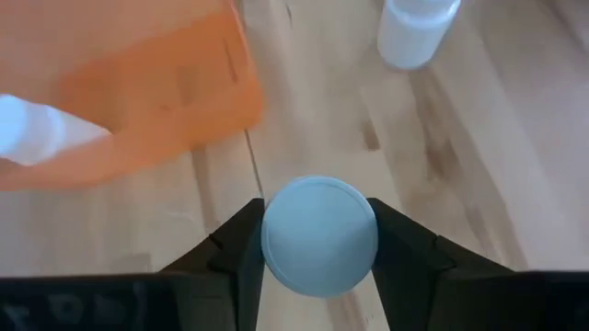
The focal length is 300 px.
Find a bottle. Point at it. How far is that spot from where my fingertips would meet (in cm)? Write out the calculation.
Where the fingertips would meet: pixel (321, 216), depth ≈ 10.9 cm
Bottle: pixel (41, 131), depth ≈ 17.2 cm
Forward = object depth - fingertip depth = 17.2 - 10.9 = 6.3 cm
Right of the fingertips ≈ -15.6 cm
Down from the fingertips ≈ -3.8 cm
Distance = √(forward² + right² + down²) = √(6.3² + (-15.6)² + (-3.8)²) = 17.2 cm
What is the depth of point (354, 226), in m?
0.085
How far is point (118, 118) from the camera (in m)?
0.236
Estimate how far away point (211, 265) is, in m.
0.061
